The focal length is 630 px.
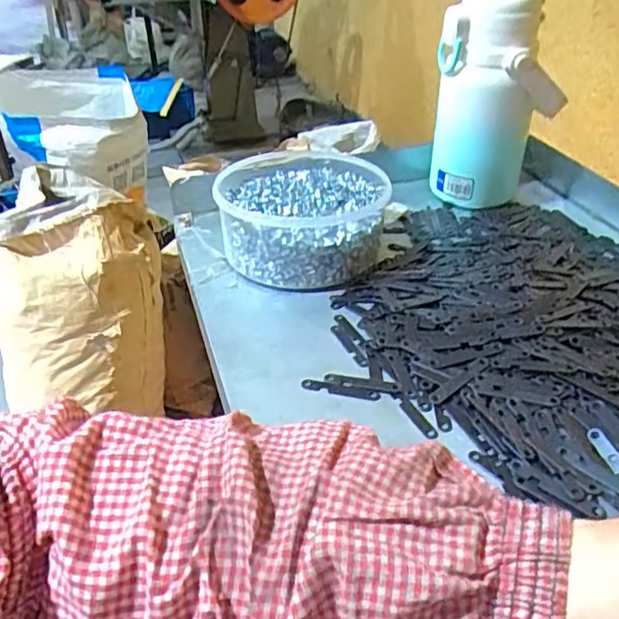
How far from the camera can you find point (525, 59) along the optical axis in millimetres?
554

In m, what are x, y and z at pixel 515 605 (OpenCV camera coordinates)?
(0.075, 0.108, 0.230)

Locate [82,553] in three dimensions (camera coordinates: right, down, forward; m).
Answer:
(-0.089, 0.096, 0.245)

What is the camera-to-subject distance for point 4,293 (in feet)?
3.703

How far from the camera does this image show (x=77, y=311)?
116.3 cm

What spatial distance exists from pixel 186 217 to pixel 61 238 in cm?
61.1

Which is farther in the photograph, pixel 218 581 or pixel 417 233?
pixel 417 233

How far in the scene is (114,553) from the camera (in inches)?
9.66

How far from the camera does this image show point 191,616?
0.809ft

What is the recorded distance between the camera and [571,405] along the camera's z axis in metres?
0.384

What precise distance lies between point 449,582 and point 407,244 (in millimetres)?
403

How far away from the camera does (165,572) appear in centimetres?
24.3

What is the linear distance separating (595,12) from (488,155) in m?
1.304

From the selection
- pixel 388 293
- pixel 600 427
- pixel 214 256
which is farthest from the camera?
pixel 214 256

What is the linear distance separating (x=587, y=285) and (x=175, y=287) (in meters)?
1.179

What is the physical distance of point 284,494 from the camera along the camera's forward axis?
0.262 m

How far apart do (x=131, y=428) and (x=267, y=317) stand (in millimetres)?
220

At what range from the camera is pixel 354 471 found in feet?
0.834

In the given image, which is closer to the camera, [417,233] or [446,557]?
[446,557]

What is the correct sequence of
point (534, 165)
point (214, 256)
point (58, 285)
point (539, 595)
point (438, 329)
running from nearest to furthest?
point (539, 595)
point (438, 329)
point (214, 256)
point (534, 165)
point (58, 285)

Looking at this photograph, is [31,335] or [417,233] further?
[31,335]

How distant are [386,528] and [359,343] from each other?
22.8 centimetres

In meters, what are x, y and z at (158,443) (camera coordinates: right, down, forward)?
(-0.068, 0.060, 0.280)
